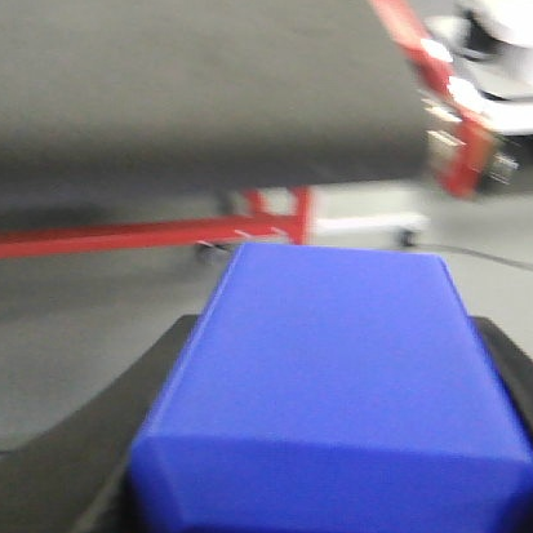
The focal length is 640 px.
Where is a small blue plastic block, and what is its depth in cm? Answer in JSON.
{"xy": [333, 402], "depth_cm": 8.4}
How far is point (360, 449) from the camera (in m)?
0.08
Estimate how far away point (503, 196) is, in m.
1.81
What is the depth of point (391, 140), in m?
0.62
